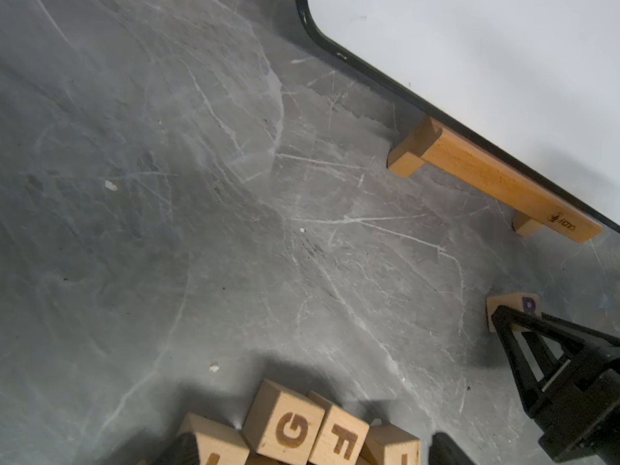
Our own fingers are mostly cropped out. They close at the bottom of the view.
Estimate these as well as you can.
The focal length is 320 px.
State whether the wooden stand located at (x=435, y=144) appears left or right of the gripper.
Right
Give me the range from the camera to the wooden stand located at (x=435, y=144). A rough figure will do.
19 cm
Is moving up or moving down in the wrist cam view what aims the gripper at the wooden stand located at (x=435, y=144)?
Up
